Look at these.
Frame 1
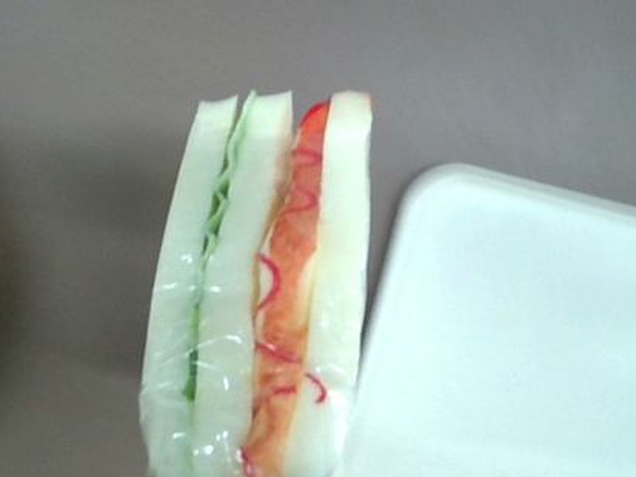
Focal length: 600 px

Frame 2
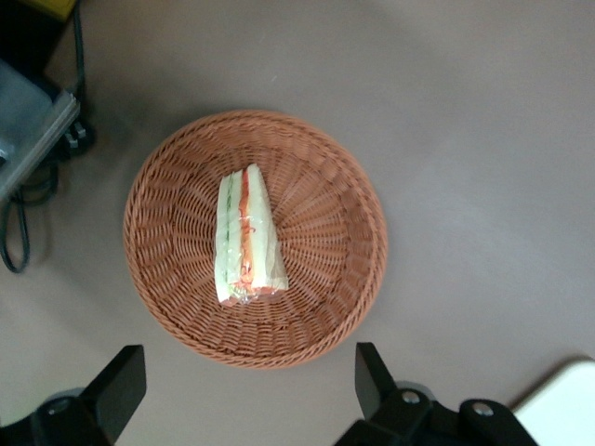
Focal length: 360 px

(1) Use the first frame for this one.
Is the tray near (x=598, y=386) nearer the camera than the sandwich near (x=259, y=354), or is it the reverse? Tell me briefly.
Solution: The closer one is the sandwich.
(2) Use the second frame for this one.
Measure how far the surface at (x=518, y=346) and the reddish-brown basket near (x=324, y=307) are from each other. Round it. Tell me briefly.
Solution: Somewhere around 25 cm.
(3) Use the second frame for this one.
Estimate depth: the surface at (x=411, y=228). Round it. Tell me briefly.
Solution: Somewhere near 43 cm.
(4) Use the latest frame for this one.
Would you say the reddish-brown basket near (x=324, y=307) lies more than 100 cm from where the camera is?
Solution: No
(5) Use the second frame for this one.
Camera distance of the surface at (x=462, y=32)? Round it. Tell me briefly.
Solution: That's 38 cm.
